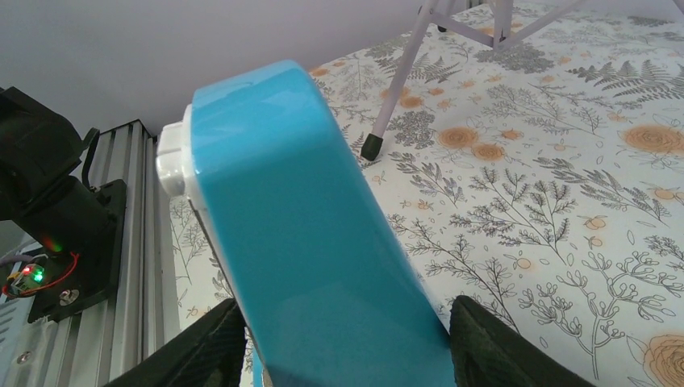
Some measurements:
Relative to the camera, the spot at pixel (440, 246) sits at a depth of 27.6 cm.
Relative to the camera, the spot at pixel (154, 243) sits at a depth of 35.4 cm.
Relative to the camera, the spot at pixel (12, 194) sits at a depth of 28.2 cm.
Relative to the camera, the spot at pixel (556, 229) sits at a depth of 26.4 cm.
Relative to the camera, the spot at pixel (174, 25) sits at a depth of 55.1 cm.
